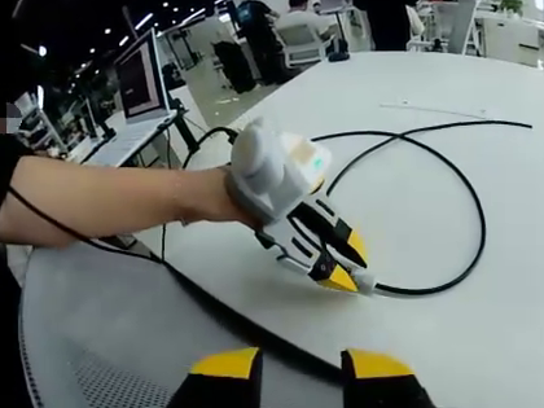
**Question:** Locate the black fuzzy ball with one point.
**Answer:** No black fuzzy ball visible.

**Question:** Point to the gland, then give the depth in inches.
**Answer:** (364, 285), 11.3 inches

